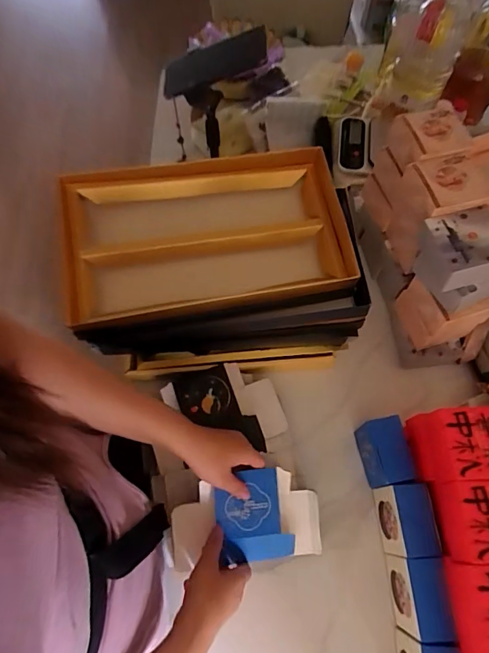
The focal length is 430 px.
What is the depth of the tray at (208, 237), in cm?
61.6
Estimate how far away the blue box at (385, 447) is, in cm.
62.0
